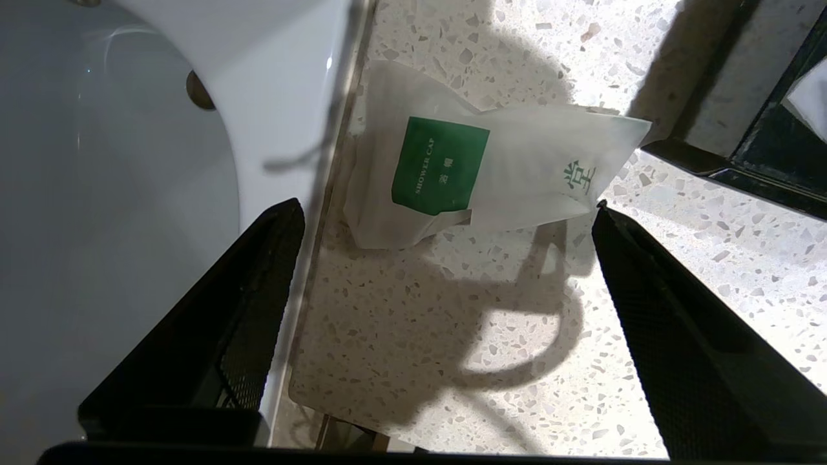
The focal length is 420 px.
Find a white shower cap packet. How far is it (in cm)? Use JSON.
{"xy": [490, 168], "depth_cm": 12.3}
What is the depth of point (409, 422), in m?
0.202
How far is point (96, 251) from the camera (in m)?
0.904
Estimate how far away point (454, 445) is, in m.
0.201
